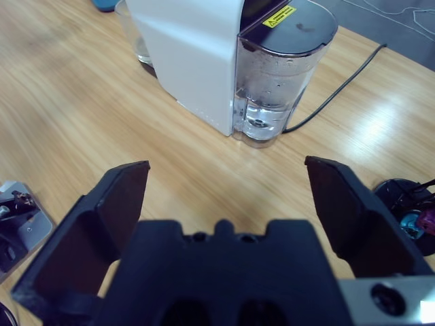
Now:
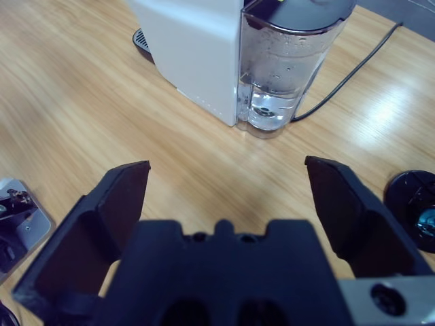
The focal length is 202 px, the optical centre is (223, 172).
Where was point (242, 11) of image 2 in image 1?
[238, 35]
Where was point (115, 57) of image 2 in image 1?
[119, 70]
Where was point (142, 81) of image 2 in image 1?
[144, 93]
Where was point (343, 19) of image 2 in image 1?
[325, 44]
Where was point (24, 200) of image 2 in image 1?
[28, 201]
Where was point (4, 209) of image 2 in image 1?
[7, 210]
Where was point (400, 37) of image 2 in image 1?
[384, 57]
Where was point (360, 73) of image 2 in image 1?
[346, 89]
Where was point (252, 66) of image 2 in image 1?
[246, 83]
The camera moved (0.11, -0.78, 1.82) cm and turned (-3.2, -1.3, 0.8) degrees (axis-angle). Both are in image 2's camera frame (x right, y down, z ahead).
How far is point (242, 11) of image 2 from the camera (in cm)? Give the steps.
Match in image 1: (238, 35)
Lens distortion: small
With the camera's turn undone = (238, 35) rotated by (3.2, 1.3, -0.8) degrees = (241, 17)
Parallax in y = 17 − 11 = 6 px, too small to triangulate
Estimated depth ≈ 16.4 cm
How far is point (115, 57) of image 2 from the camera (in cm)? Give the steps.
Match in image 1: (119, 70)
Lens distortion: small
With the camera's turn undone = (119, 70) rotated by (3.2, 1.3, -0.8) degrees = (120, 58)
Parallax in x = 120 − 115 = 5 px, too small to triangulate
Estimated depth ≈ 38.7 cm
